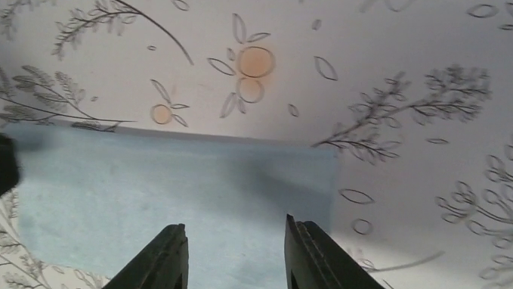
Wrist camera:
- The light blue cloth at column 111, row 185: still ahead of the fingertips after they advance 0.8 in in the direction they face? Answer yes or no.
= yes
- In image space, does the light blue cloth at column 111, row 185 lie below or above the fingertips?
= above
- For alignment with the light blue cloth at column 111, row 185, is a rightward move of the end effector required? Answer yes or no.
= no
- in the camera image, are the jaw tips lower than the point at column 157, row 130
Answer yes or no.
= yes
